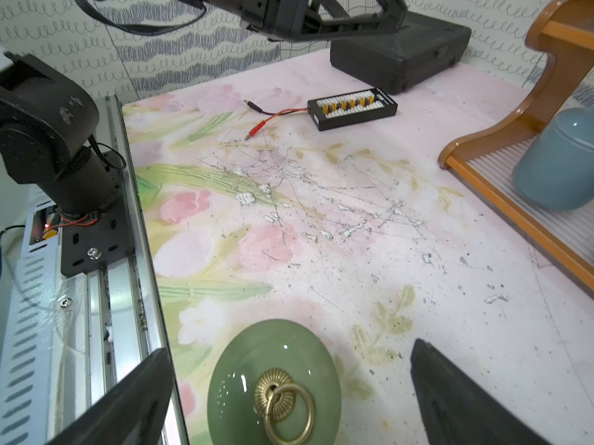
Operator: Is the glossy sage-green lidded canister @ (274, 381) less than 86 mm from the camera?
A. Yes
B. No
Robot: B
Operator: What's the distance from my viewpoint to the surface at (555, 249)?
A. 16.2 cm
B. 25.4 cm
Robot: B
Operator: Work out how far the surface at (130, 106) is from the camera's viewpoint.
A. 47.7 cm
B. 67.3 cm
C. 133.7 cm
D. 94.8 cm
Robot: A
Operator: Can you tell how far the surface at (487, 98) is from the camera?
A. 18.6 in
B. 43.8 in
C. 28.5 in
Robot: A
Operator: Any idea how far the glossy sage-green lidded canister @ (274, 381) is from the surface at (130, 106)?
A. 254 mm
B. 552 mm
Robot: B
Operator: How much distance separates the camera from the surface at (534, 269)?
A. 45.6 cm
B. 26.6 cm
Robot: B
